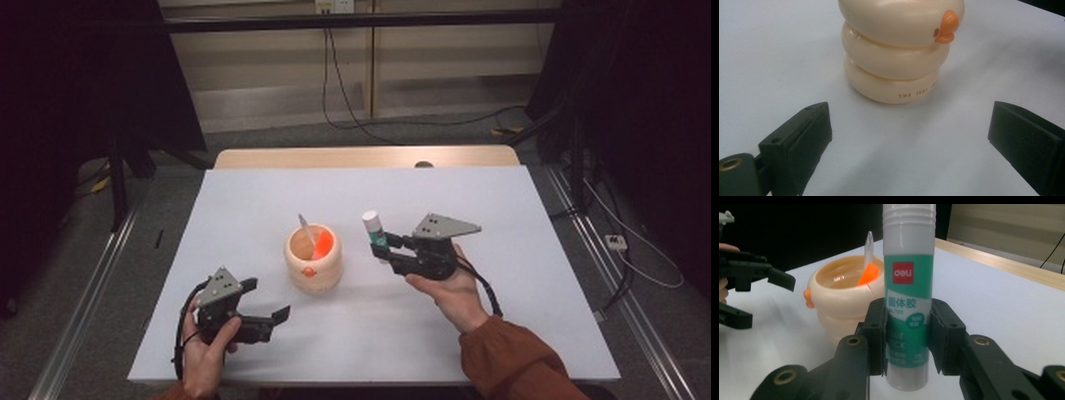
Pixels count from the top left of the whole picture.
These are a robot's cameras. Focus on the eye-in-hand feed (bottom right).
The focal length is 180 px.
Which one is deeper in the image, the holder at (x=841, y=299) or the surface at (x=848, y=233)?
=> surface at (x=848, y=233)
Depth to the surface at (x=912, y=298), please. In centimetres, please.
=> 8.6
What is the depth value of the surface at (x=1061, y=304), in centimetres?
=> 26.5
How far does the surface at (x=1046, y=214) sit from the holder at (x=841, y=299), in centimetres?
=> 145.1
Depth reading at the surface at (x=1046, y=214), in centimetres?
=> 107.9
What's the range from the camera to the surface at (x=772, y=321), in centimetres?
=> 29.6
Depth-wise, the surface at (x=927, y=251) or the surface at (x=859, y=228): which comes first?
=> surface at (x=927, y=251)
